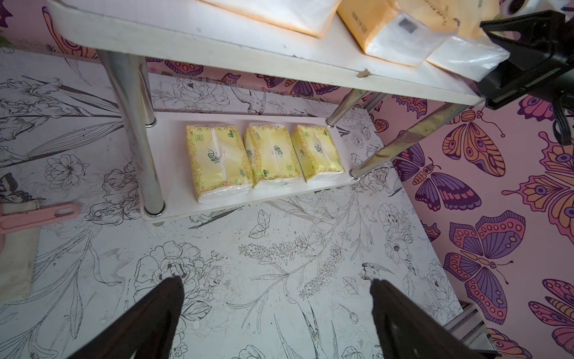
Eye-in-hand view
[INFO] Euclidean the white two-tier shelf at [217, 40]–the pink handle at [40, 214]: 39 centimeters.
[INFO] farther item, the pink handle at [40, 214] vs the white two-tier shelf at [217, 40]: The pink handle.
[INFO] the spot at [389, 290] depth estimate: 8 centimeters.
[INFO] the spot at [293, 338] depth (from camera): 37 centimeters.
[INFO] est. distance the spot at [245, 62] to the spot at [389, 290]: 13 centimeters.
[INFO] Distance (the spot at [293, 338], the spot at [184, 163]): 36 centimeters.
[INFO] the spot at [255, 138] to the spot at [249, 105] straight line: 21 centimeters.
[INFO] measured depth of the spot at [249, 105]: 58 centimeters.
